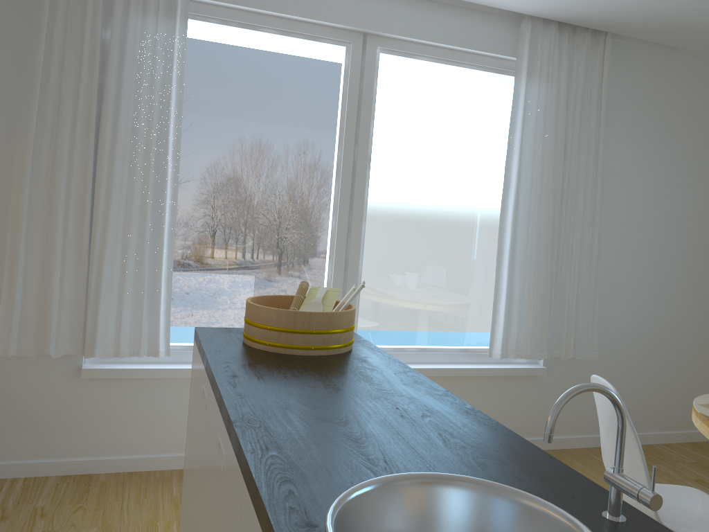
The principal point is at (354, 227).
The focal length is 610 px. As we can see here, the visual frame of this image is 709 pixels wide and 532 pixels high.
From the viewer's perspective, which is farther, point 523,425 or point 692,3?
point 523,425

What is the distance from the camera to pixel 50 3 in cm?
291

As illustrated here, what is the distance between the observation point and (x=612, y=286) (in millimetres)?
4103

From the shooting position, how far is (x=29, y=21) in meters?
2.93

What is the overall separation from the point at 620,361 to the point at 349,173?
228 centimetres

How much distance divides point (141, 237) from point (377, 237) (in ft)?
4.39

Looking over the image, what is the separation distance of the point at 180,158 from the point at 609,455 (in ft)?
7.99

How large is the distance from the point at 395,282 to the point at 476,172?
859 millimetres

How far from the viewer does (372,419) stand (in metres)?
1.35

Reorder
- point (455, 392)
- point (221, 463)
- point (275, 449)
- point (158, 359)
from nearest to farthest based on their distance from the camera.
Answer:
point (275, 449) → point (221, 463) → point (158, 359) → point (455, 392)

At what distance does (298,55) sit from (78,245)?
5.07ft

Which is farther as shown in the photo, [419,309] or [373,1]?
[419,309]

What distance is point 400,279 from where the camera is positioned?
146 inches

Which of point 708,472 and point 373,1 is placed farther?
point 708,472

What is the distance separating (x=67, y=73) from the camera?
9.61 ft

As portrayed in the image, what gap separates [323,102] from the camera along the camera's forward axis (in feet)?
11.5

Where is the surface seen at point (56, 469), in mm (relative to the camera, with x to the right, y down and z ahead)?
(-1477, 1198, 3036)

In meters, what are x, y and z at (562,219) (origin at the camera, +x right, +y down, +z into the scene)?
(1.31, -0.05, 3.85)

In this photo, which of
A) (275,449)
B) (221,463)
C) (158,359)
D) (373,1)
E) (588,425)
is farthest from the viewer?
(588,425)

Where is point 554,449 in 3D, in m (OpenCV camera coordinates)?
(1.31, 1.44, 3.99)

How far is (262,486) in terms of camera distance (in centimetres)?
98

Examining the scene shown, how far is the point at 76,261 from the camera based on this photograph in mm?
2969

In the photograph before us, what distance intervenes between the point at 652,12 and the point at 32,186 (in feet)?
11.3
